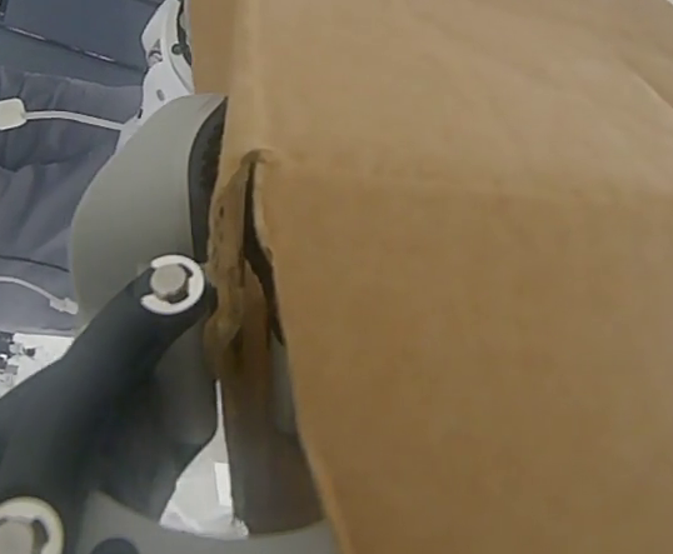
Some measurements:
Prompt: The carton located at (572, 270) — depth?
Response: approx. 80 millimetres

Prompt: How far off is the spot at pixel (609, 429) from whoever took this picture?
Response: approx. 74 millimetres

Prompt: What's the depth of the spot at pixel (659, 388) in this frame?
Response: approx. 77 millimetres

Prompt: What distance separates the spot at pixel (36, 56) from the camera?
Response: approx. 3470 millimetres

Prompt: How far back from the lens is the spot at pixel (313, 300)?
Response: approx. 72 millimetres

